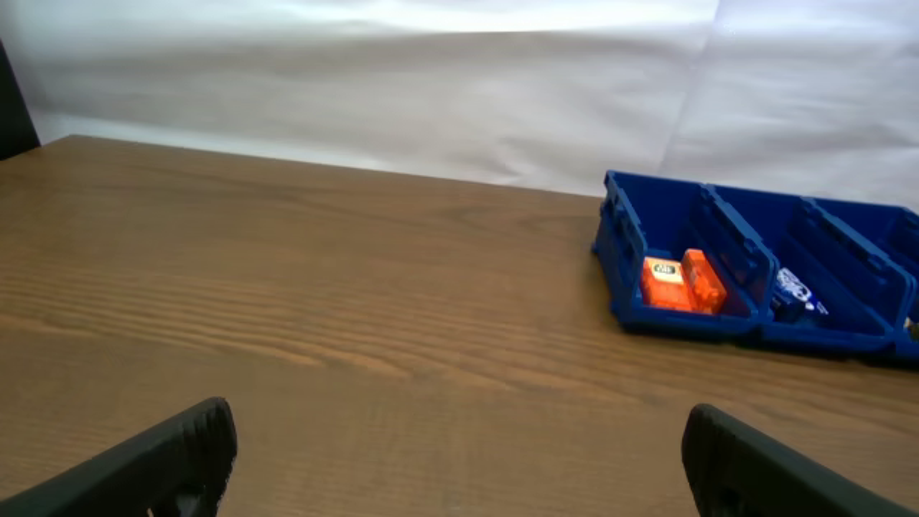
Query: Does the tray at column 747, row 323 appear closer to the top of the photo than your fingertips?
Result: Yes.
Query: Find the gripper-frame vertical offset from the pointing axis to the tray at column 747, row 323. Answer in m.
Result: Shift 0.128 metres down.
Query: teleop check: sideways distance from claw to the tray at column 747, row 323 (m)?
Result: My estimate is 0.213 metres to the right.
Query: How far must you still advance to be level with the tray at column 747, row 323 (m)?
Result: The tray at column 747, row 323: 0.238 metres.
